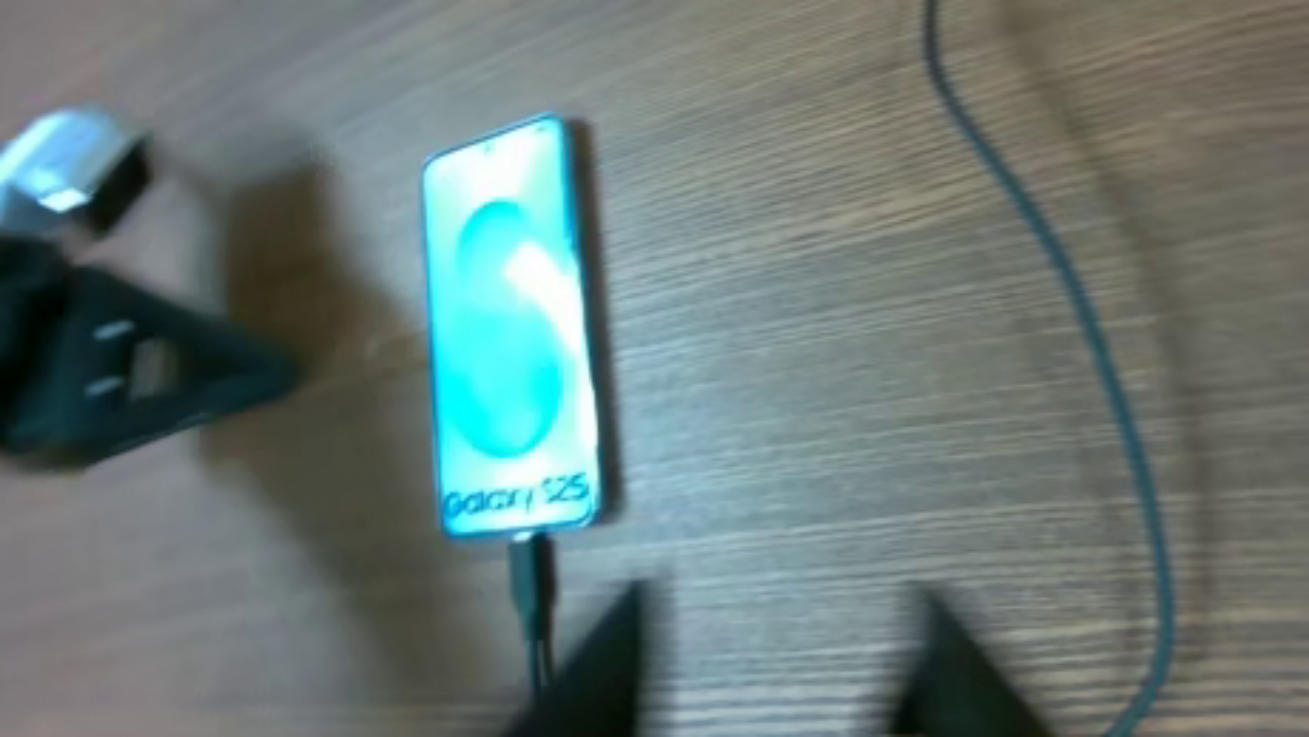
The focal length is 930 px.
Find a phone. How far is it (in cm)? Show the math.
Location: (516, 414)
Edge pixels: (496, 135), (524, 530)
Size in the image = sqrt((524 - 496)^2 + (530 - 135)^2) = 396 px
Physical size: about 14.3 cm
Distance from the camera = focal length * physical size / size in the image = 930 * 14.3 / 396 = 33.6 cm
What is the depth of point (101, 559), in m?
0.416
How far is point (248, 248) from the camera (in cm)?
40.4
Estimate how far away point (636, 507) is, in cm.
30.5
